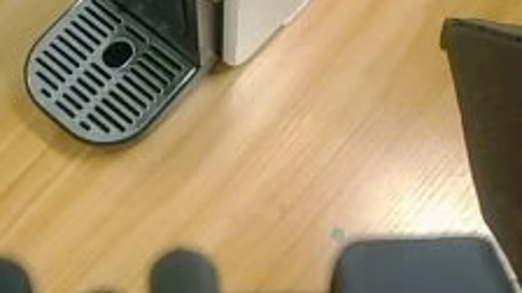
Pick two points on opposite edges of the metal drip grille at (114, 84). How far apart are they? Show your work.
Actual size ≈ 8.3 cm
Opposite edges: (47, 30), (156, 117)
Size in pixels = √((156 - 47)² + (117 - 30)²) = 139 px
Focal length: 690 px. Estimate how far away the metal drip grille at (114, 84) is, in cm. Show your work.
Distance from the camera = focal length · actual size / size in pixels = 690 · 8.3 / 139 = 41.2 cm
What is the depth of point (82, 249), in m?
0.381
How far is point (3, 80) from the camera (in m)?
0.419
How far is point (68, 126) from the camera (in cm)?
38.0
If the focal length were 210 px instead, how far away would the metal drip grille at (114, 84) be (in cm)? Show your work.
Distance from the camera = focal length · actual size / size in pixels = 210 · 8.3 / 139 = 12.5 cm
